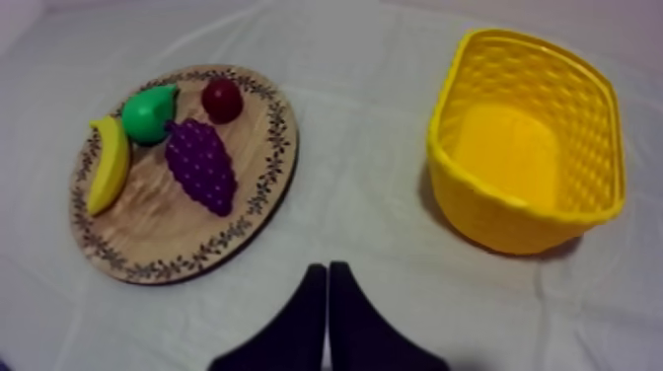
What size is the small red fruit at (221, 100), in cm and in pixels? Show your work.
Real size ≈ 4.6 cm
Edges: (204, 109), (239, 92)
Size in the image = √((239 − 204)² + (109 − 92)²) = 39 px
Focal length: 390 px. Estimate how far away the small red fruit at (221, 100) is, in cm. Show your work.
Depth = focal length × real size / size in the image = 390 × 4.6 / 39 = 46.0 cm
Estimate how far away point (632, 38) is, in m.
0.483
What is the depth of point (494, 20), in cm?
55.2
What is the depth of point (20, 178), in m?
0.435
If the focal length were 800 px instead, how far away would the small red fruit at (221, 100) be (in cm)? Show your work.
Depth = focal length × real size / size in the image = 800 × 4.6 / 39 = 94.4 cm
